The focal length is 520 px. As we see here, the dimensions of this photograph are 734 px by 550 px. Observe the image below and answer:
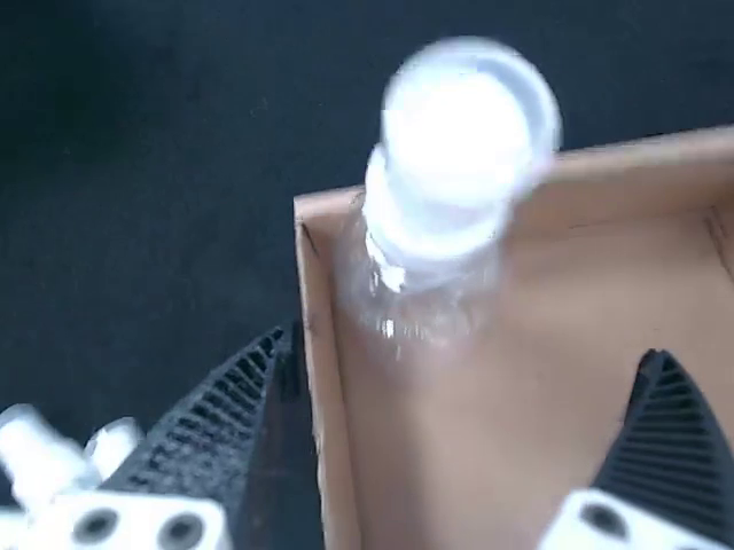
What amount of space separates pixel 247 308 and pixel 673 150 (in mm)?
155

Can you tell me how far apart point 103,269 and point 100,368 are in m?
0.040

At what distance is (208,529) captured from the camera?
0.076m

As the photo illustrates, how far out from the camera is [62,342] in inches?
8.23

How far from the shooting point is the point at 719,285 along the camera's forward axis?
185mm

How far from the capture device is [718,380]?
17.6 centimetres

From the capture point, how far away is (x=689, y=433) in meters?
0.091

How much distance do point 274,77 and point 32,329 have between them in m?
0.147

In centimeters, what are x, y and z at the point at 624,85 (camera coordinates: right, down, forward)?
(10.8, -7.6, 21.4)

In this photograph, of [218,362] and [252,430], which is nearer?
[252,430]

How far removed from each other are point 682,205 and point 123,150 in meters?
0.227

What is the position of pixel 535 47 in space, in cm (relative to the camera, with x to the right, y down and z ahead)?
(7.5, -9.5, 22.4)

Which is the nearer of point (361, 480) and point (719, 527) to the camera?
point (719, 527)

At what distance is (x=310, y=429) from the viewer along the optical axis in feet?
0.620

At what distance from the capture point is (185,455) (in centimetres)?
9.0

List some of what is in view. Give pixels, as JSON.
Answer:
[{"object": "capped bottle", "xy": [453, 148]}]

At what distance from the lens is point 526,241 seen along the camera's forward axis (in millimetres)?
199
